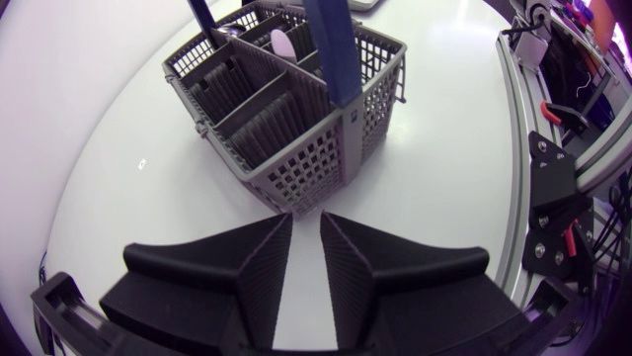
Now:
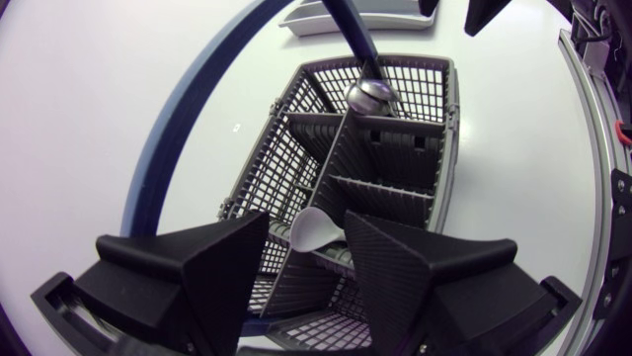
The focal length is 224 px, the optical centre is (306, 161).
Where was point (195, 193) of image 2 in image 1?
[132, 123]
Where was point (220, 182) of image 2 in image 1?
[156, 111]
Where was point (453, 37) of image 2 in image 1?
[388, 20]
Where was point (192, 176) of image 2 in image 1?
[133, 109]
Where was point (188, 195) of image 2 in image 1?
[126, 125]
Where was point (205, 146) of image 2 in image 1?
[151, 85]
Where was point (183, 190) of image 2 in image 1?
[123, 122]
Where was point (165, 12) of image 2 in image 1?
out of view
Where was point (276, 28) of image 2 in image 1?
out of view
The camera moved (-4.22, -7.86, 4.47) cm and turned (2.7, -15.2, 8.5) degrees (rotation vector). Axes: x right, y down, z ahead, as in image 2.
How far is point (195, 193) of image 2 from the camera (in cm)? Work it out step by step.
In image 1: (132, 123)
Lens distortion: too large to triangulate
Depth by eye ≈ 41.1 cm
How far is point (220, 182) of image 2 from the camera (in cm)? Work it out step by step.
In image 1: (156, 111)
Lens distortion: too large to triangulate
Depth by eye ≈ 38.2 cm
